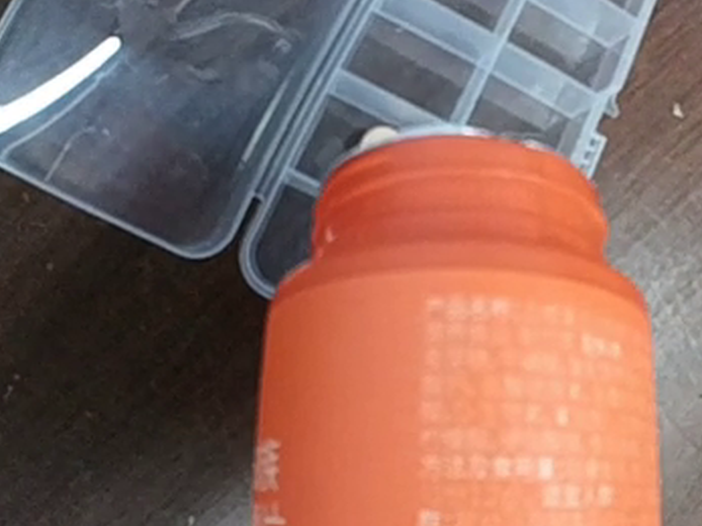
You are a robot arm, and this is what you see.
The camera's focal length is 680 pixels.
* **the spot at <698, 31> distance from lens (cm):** 17.9
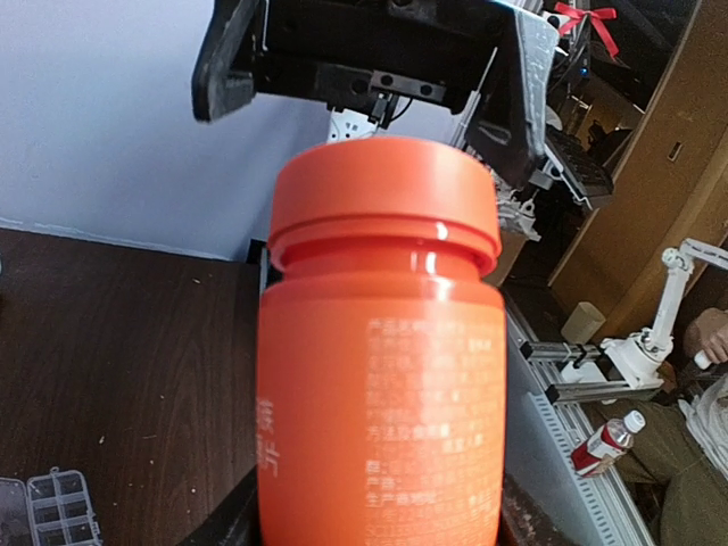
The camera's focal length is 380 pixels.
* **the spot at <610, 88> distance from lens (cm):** 322.8
